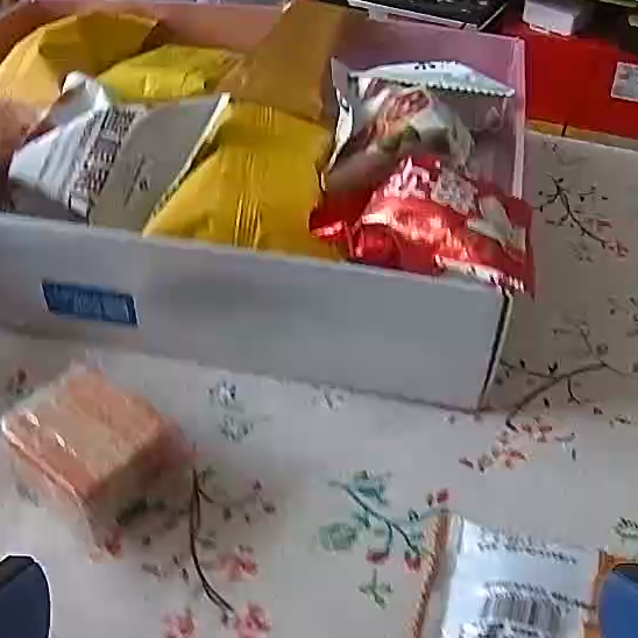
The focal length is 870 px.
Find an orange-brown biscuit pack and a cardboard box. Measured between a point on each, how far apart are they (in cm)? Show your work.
Orange-brown biscuit pack: at (94, 452), depth ≈ 21.5 cm
Cardboard box: at (283, 312), depth ≈ 24.9 cm
Offset across the image ≈ 6.0 cm
Depth offset = 24.9 - 21.5 = 3.4 cm
Distance = √(offset across the image² + depth offset²) = √(6.0² + 3.4²) = 6.9 cm
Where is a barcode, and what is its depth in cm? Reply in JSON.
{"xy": [515, 615], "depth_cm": 20.0}
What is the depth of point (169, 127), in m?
0.28
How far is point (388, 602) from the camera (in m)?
0.21
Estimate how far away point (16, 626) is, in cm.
10.9
